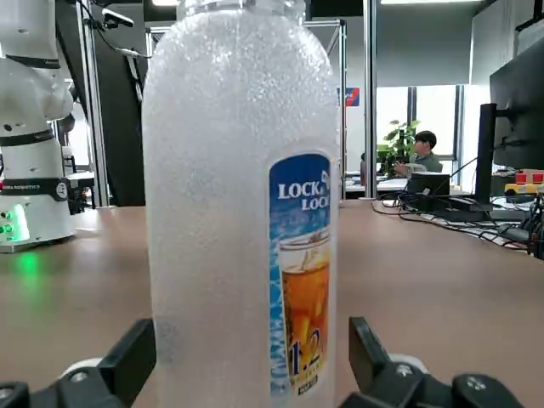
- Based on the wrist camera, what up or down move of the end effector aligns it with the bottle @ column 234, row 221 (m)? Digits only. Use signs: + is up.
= 0.053
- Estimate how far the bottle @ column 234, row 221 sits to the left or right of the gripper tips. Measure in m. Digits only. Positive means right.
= -0.005
